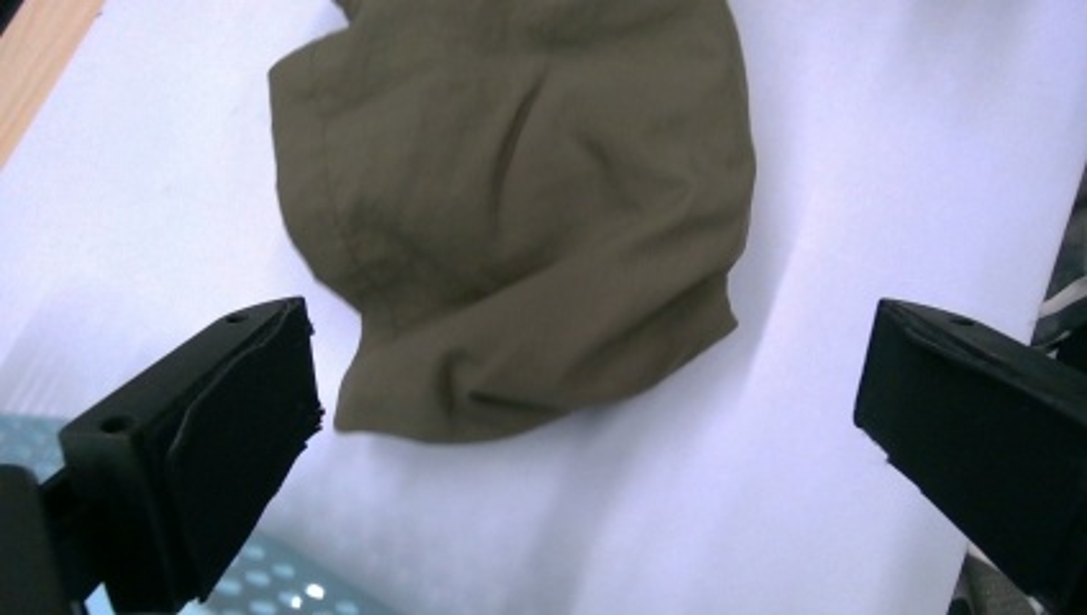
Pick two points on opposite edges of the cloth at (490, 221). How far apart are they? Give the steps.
Real size: about 15.9 cm
Edges: (285, 221), (747, 221)
Size in the image = 747 - 285 = 462 px
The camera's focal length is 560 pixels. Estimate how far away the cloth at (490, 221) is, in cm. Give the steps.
Depth = focal length * real size / size in the image = 560 * 15.9 / 462 = 19.3 cm
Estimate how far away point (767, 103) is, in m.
0.240
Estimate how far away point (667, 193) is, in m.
0.181
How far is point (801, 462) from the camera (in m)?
0.203
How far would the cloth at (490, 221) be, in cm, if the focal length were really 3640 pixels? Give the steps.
Depth = focal length * real size / size in the image = 3640 * 15.9 / 462 = 125.3 cm
